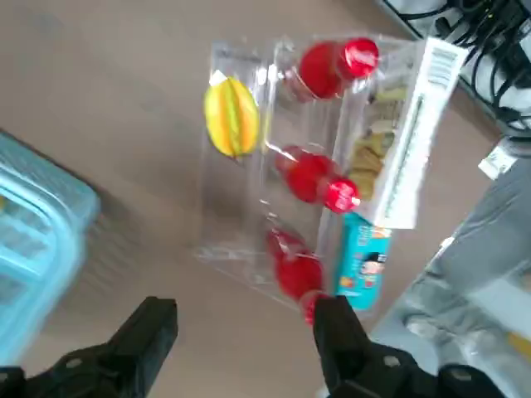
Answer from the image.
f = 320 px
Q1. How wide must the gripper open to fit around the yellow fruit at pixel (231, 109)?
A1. Approximately 2.8 in.

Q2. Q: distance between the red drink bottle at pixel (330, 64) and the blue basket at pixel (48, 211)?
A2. Approximately 11.2 in.

